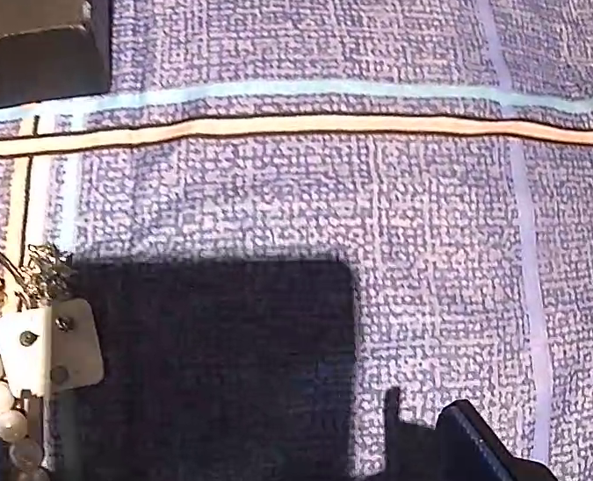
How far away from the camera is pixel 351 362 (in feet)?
0.506

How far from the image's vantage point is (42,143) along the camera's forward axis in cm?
16.1

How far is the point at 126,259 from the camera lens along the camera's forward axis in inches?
6.12

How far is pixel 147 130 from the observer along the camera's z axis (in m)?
0.166

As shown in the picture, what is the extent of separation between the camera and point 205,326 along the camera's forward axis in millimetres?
153

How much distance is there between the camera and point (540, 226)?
17.0 centimetres

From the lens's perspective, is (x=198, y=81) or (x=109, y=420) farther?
(x=198, y=81)

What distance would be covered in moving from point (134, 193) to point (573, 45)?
180mm

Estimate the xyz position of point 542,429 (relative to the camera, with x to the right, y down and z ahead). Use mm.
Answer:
(82, 60, 155)

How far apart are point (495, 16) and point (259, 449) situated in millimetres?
175

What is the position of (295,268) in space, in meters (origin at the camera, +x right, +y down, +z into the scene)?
(0.000, 0.008, 0.159)

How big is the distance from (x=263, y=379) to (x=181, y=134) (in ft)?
0.259

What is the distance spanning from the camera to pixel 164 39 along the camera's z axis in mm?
172

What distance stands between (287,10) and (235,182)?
6.7cm

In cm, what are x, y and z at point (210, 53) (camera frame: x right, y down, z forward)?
(-2.7, -6.2, 17.1)

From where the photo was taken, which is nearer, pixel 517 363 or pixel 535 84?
pixel 517 363

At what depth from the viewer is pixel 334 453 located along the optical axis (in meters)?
0.149

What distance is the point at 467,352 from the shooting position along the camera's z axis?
0.158 meters

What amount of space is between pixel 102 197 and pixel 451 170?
11.1cm

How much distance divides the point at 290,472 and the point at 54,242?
10.0cm

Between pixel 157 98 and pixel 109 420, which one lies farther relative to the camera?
pixel 157 98
